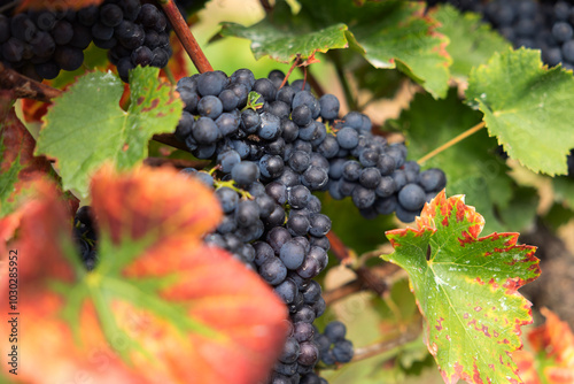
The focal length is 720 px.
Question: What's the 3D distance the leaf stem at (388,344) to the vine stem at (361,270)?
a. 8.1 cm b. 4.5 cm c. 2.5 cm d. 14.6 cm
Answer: a

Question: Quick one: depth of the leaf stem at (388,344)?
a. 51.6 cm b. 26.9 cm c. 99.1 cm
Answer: a

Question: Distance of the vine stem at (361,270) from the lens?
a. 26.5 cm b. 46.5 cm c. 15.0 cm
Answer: b

